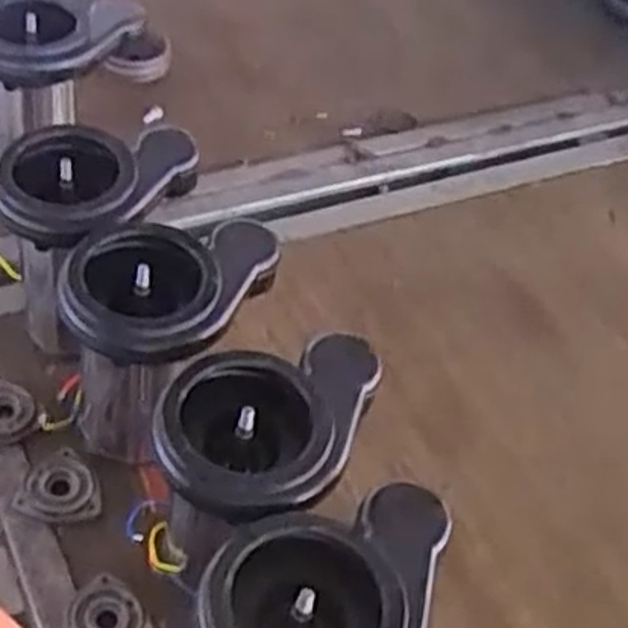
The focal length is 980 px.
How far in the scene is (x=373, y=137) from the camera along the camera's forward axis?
1.184 metres

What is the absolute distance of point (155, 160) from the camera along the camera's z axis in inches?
31.44

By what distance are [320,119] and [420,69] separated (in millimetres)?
263

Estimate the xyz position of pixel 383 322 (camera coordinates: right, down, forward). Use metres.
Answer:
(0.066, 0.009, 0.983)

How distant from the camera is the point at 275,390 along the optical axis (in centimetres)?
69.3

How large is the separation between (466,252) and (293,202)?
7.55 inches

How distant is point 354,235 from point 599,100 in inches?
17.66

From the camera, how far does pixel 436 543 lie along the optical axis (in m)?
0.590

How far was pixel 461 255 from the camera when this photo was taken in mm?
1057

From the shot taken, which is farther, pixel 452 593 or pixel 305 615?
pixel 452 593

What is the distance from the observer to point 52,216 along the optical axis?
74.4 centimetres

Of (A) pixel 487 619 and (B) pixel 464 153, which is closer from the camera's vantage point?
(A) pixel 487 619

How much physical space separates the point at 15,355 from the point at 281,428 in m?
0.331

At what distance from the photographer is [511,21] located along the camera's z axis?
143.9 centimetres

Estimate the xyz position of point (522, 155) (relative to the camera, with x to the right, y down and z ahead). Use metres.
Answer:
(0.241, -0.184, 1.208)

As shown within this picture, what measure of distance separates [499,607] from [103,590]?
0.305 m

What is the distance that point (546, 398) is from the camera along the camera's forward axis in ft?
3.111

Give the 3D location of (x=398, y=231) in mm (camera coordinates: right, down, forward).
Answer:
(87, -86, 1067)

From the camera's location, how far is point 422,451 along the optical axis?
2.903 ft

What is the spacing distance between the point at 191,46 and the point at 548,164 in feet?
1.535

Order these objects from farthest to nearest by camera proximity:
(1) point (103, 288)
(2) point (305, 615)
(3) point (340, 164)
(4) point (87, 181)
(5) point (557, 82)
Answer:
(5) point (557, 82)
(3) point (340, 164)
(4) point (87, 181)
(1) point (103, 288)
(2) point (305, 615)

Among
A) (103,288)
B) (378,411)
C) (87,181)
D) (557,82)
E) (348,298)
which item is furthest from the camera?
(557,82)

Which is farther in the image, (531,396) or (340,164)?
(340,164)
